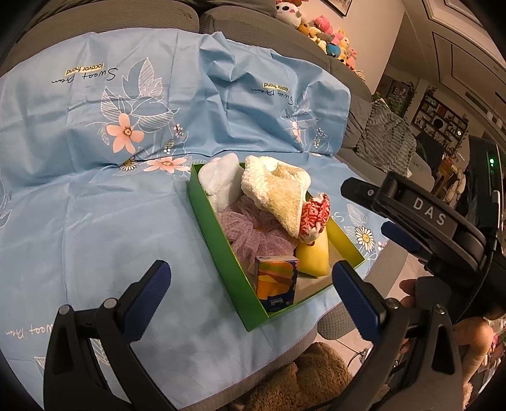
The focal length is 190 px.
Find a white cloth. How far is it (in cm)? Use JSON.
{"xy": [221, 180], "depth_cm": 29.3}
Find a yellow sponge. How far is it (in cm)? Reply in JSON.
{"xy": [314, 256], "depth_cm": 27.8}
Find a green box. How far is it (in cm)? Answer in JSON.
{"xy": [206, 217], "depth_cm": 27.8}
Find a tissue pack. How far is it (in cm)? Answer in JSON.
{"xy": [276, 283], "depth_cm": 21.9}
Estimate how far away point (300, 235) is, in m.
0.253
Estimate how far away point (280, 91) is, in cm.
49.8
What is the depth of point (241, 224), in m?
0.254
